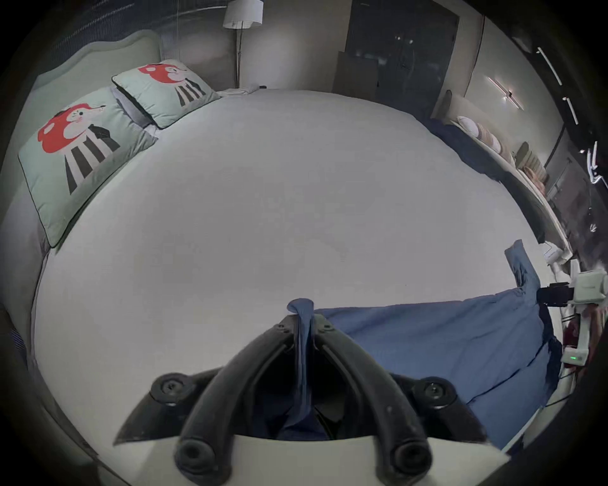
depth offset the surface at (189, 151) relative to the surface at (407, 317): 16.6 centimeters
depth offset the surface at (319, 102) relative to the surface at (152, 259): 42.2 centimeters
depth offset the surface at (221, 102) relative to the surface at (300, 222): 36.4 centimeters
